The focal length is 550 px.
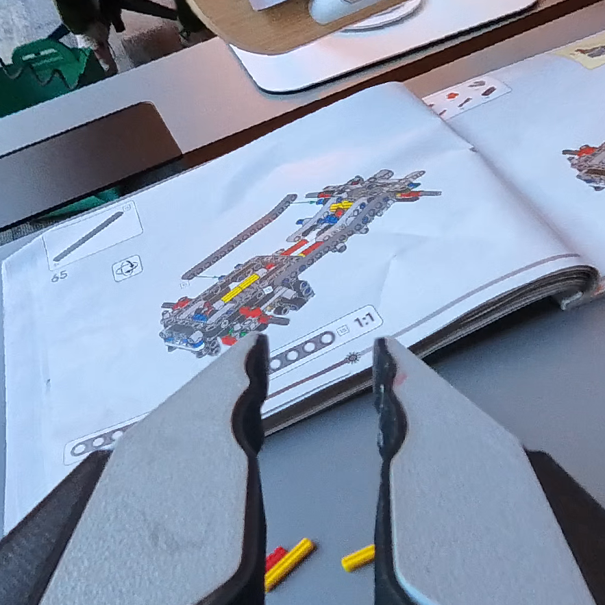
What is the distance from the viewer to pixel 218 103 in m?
0.435

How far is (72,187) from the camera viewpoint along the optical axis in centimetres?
39.4

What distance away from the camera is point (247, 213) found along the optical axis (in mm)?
319

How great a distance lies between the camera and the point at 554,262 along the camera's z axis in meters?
0.228

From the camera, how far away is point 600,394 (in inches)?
8.22

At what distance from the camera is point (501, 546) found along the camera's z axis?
7.1cm

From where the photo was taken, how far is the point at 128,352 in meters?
0.265
